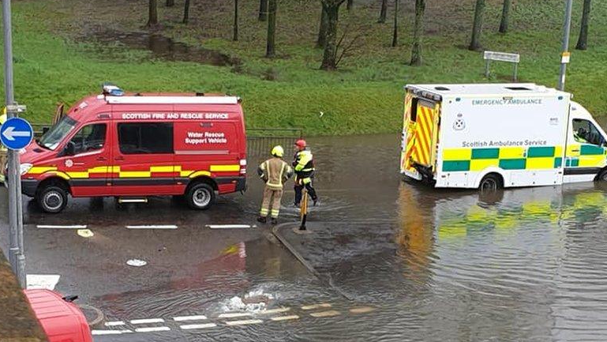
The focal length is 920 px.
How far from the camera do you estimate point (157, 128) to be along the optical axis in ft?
61.2

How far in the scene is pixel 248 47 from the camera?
40.4 metres

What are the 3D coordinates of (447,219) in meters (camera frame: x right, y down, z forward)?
(2.97, 1.01, 19.09)

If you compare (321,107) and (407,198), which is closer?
(407,198)

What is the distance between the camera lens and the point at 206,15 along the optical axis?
47462 mm

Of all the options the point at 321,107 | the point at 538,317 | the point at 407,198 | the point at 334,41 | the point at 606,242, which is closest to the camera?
the point at 538,317

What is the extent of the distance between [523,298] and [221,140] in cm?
739

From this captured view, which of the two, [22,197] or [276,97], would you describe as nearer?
[22,197]

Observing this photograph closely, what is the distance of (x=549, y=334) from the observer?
12886 millimetres

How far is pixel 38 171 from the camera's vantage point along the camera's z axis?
59.5ft

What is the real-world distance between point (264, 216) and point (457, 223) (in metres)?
3.94

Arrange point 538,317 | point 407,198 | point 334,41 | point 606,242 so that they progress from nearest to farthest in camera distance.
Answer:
1. point 538,317
2. point 606,242
3. point 407,198
4. point 334,41

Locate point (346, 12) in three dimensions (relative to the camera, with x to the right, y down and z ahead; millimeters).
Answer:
(2189, -8143, 47550)

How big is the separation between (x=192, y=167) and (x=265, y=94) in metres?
12.3

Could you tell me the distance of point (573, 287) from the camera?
14874 mm

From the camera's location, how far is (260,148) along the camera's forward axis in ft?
84.0

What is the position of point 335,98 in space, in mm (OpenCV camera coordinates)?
(1091, -2447, 31194)

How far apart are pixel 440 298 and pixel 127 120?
7.69 m

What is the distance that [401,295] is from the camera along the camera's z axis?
14.4m

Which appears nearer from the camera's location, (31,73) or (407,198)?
(407,198)

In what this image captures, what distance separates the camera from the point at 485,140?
21236mm

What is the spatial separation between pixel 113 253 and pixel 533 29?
36.1m

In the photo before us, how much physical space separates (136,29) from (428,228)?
29.1 m
